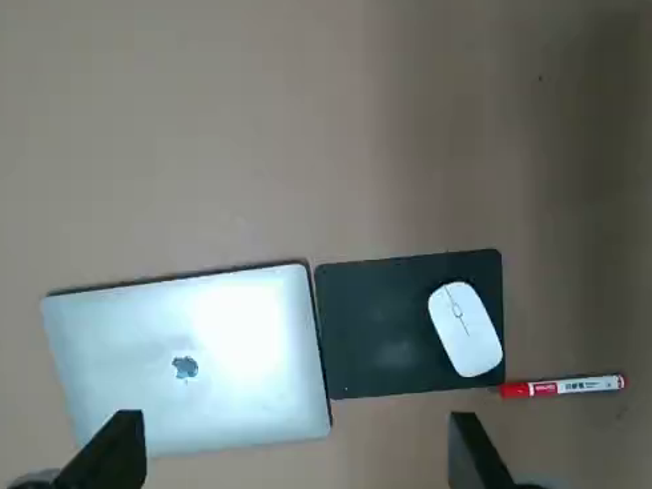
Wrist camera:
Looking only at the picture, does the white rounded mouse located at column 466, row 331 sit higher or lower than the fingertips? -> Higher
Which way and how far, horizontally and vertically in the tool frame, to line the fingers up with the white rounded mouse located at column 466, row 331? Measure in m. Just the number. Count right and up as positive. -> 0.151, -0.087
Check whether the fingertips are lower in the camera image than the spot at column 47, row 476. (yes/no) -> No
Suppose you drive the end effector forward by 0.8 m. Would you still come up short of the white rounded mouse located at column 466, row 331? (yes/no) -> No
